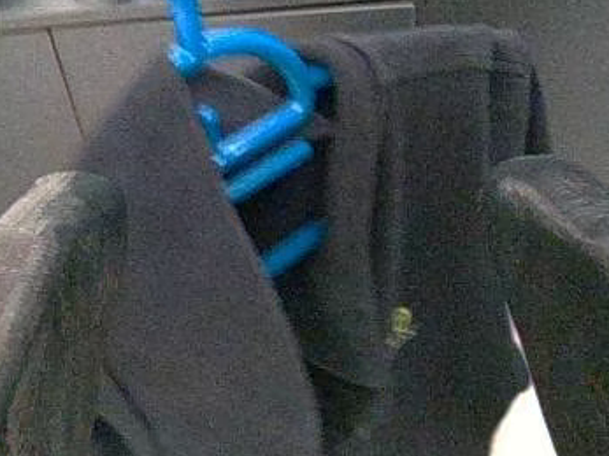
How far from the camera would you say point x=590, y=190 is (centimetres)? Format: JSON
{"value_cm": 8.5}
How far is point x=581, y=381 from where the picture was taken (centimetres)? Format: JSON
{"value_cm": 8.0}
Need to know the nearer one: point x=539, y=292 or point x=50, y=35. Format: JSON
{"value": "point x=539, y=292"}
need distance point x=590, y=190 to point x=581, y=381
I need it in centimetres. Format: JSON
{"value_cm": 2.2}
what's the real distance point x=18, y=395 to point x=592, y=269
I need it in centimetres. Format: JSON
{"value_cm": 5.7}
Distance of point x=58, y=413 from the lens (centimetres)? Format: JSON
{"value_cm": 7.1}
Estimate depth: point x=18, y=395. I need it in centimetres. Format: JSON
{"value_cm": 6.2}
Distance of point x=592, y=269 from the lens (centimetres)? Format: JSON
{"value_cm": 7.5}
